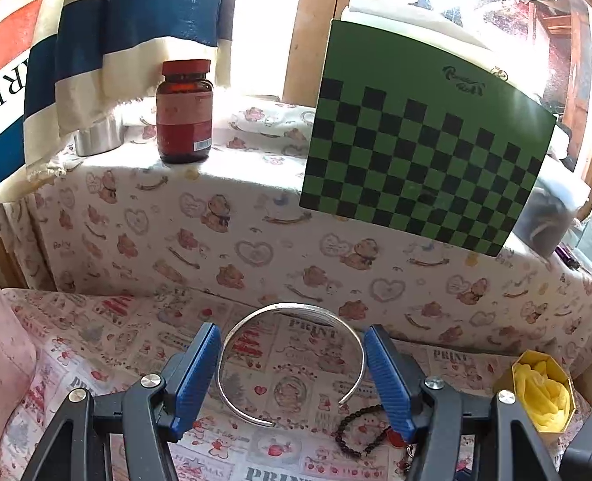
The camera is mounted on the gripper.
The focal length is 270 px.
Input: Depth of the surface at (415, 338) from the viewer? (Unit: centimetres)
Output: 27.9 cm
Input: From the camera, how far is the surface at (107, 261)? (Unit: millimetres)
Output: 286 mm
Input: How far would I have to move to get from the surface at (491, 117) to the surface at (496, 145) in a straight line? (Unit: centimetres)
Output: 1.9 cm
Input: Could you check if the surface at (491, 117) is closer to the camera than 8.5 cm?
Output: No
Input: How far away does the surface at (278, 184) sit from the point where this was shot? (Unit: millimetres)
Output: 215 mm
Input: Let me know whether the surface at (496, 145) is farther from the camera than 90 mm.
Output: Yes
